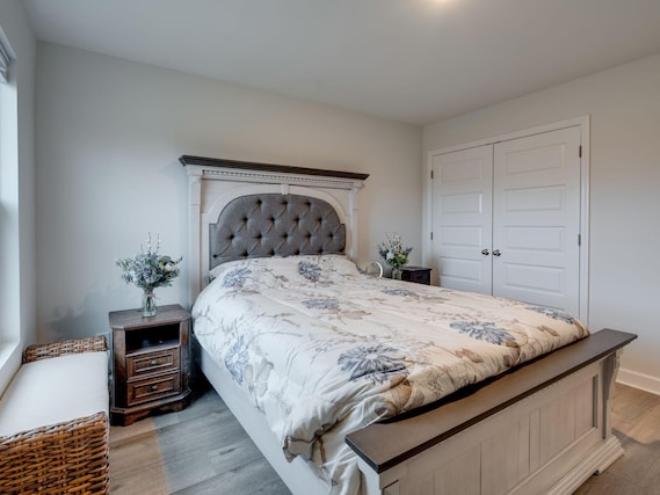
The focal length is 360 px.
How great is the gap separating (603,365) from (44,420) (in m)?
2.47

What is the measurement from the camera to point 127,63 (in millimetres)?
2642

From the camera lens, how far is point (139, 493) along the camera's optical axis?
1636mm

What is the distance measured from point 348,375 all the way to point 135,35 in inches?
98.2

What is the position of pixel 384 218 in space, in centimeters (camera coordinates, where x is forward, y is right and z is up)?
(396, 60, 32)

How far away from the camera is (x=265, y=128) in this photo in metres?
3.20

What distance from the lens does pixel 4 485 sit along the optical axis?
1.02 m

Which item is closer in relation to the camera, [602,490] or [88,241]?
[602,490]

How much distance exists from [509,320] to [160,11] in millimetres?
2521

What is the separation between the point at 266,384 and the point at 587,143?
10.3 feet

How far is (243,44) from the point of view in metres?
2.43

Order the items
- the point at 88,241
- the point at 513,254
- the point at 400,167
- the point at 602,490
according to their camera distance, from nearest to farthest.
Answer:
the point at 602,490 → the point at 88,241 → the point at 513,254 → the point at 400,167

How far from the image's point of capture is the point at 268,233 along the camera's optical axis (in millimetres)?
3075

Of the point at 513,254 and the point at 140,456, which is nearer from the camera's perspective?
the point at 140,456

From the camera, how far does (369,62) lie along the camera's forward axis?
266 centimetres

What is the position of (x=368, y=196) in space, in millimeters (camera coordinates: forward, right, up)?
(3854, 412, 547)

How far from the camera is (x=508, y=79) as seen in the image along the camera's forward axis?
2.96 meters

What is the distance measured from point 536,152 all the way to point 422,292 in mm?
1901

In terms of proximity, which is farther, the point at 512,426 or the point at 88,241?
the point at 88,241

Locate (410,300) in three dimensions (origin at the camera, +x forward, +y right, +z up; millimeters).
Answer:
(2180, 488, -325)

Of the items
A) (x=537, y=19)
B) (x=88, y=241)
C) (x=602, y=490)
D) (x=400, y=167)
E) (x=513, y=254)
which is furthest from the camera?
(x=400, y=167)

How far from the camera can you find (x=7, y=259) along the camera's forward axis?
1.82 m

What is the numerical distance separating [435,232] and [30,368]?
12.1 feet
